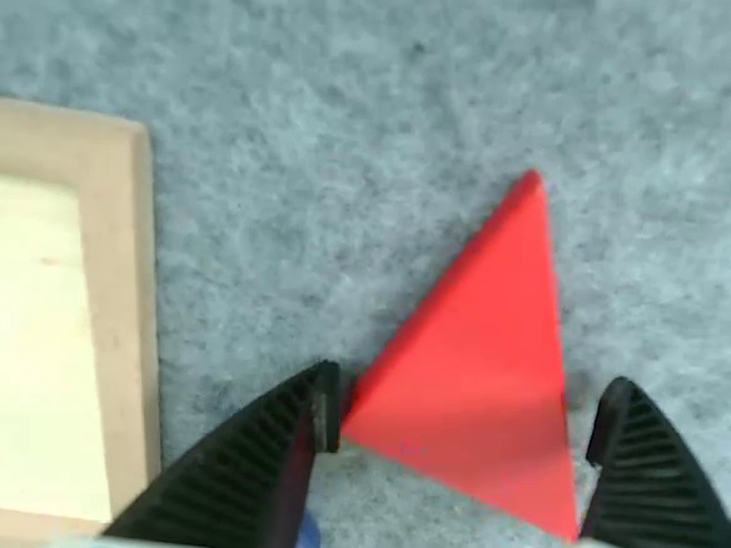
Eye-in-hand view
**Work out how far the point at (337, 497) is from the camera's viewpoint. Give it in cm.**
The camera is 14.6 cm from the point at (337, 497).

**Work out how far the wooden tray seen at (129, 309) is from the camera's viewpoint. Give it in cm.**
The camera is 10.8 cm from the wooden tray seen at (129, 309).

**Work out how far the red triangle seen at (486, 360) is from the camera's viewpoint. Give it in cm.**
The camera is 10.7 cm from the red triangle seen at (486, 360).

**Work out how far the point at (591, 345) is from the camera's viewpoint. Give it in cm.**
The camera is 11.8 cm from the point at (591, 345).

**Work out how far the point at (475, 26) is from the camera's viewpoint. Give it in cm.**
The camera is 8.8 cm from the point at (475, 26).

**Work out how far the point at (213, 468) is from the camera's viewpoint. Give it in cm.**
The camera is 8.9 cm from the point at (213, 468).

